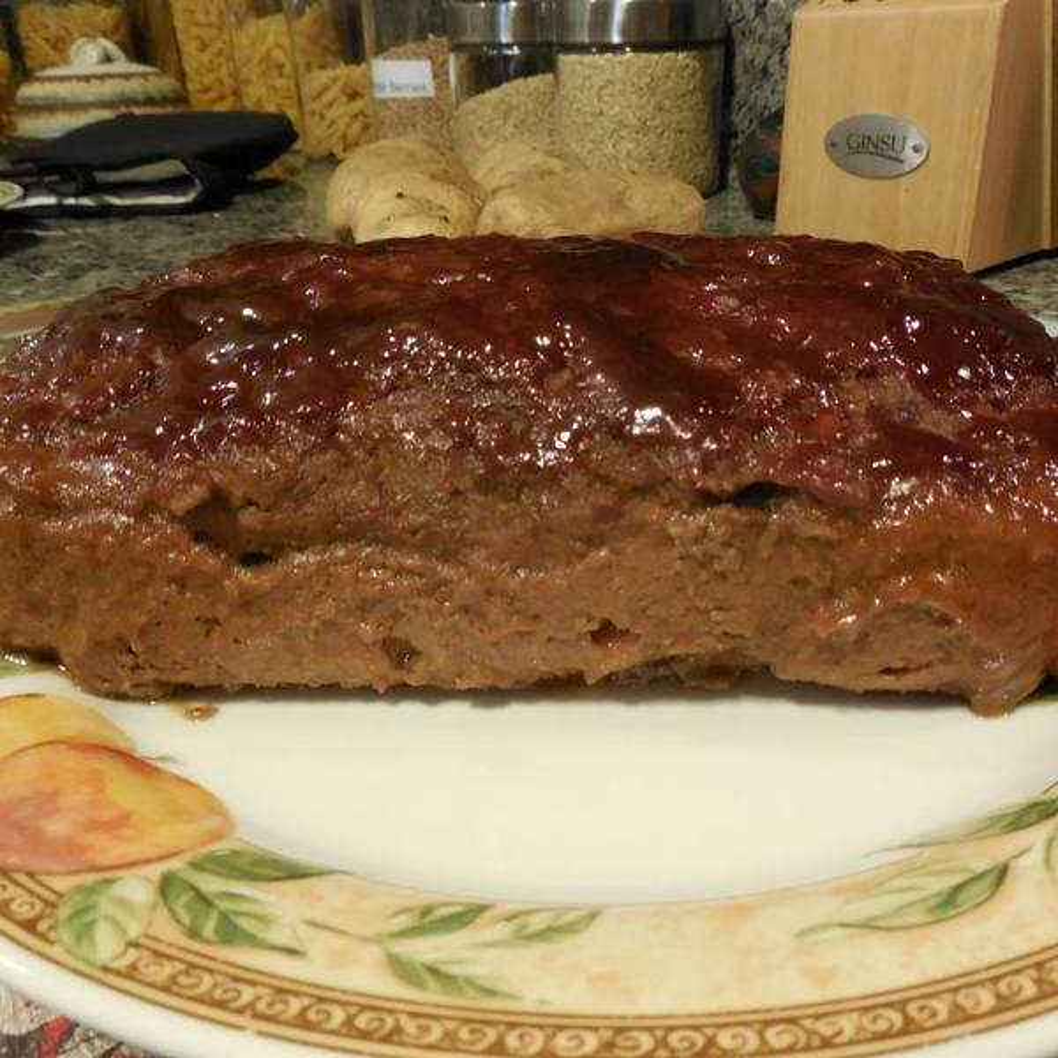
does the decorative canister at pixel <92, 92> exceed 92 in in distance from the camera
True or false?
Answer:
False
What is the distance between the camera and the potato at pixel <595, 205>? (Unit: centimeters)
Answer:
I'd say 82.8 cm.
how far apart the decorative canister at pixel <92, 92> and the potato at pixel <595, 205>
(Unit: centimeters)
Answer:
Somewhere around 55.0 cm.
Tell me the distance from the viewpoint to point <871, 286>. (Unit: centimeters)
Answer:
Somewhere near 55.0 cm.
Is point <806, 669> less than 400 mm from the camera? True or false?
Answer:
False
